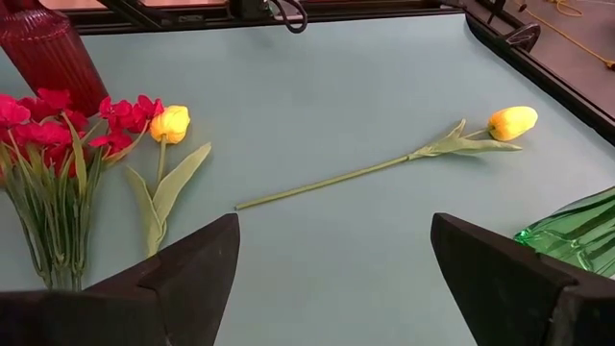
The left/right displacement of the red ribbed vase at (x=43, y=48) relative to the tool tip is 248 millimeters to the left.
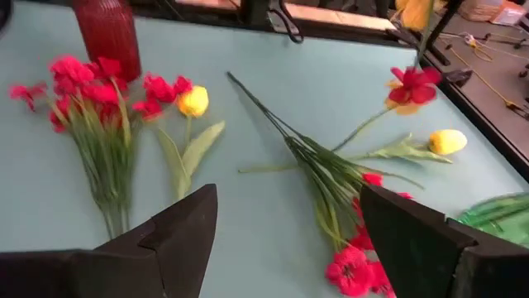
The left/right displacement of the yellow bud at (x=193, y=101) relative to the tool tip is 101 millimeters to the left.
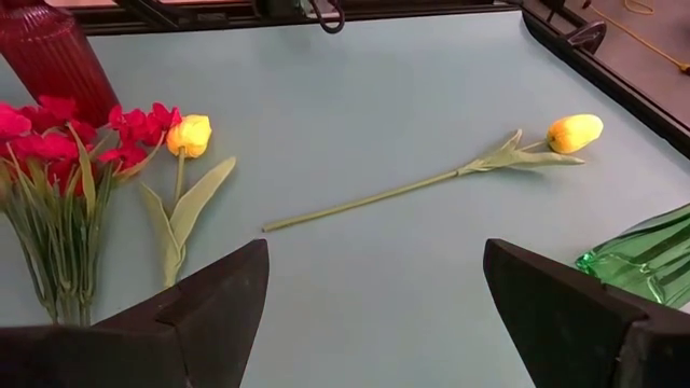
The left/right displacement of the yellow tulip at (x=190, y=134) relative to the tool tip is 145 millimeters to the left.
